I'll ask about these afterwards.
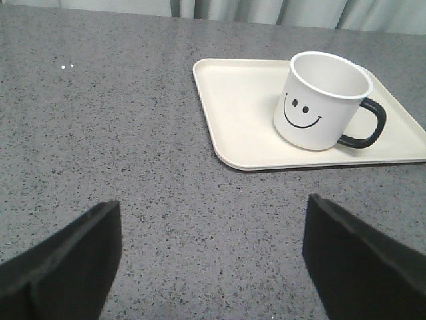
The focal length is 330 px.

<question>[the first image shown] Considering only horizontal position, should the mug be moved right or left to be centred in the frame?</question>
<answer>left</answer>
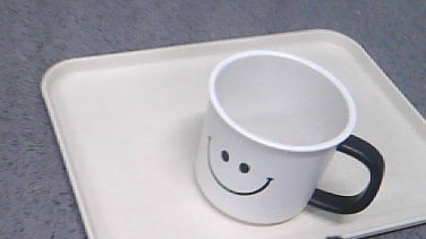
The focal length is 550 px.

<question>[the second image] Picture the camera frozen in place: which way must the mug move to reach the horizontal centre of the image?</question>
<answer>left</answer>
